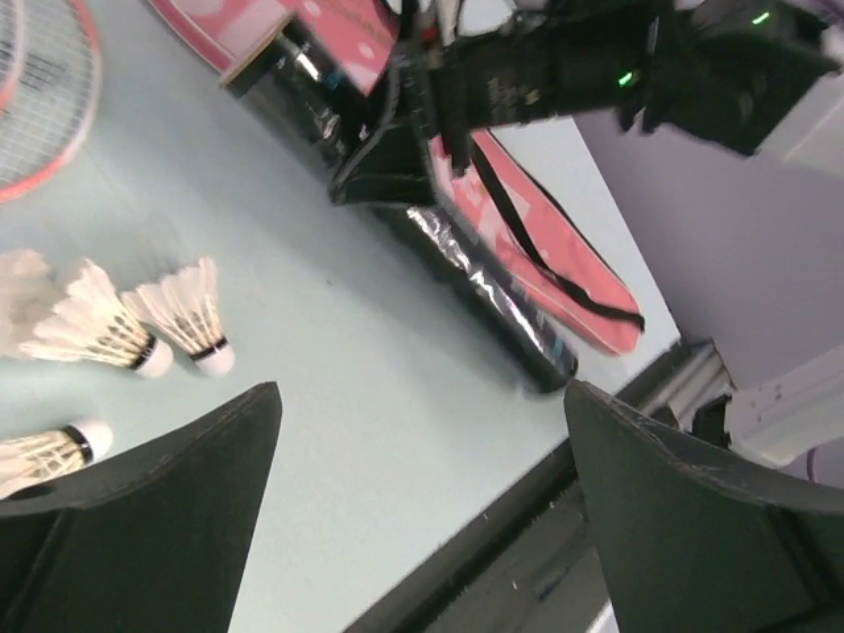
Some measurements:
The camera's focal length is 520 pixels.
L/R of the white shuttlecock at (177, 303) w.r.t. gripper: Left
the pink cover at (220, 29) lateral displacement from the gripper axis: 17.6 cm left
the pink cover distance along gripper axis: 39.7 cm
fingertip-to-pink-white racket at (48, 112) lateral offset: 26.4 cm left
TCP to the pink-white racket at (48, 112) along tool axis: 26.1 cm
